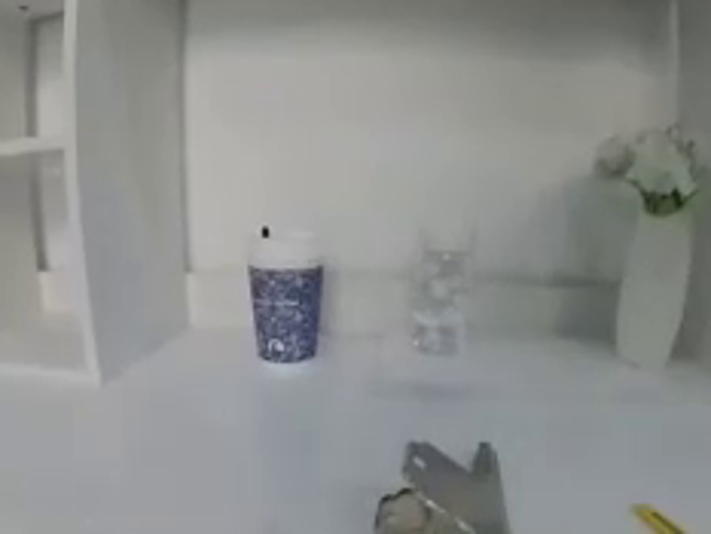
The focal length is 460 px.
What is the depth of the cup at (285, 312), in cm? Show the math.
Actual size: about 13.5 cm
Edge pixels: (285, 233), (285, 361)
Size in pixels = 361 - 233 = 128 px
Depth = focal length * actual size / size in pixels = 460 * 13.5 / 128 = 48.5 cm
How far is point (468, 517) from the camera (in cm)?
23.2
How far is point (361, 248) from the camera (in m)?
0.634
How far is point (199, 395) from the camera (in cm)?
43.7
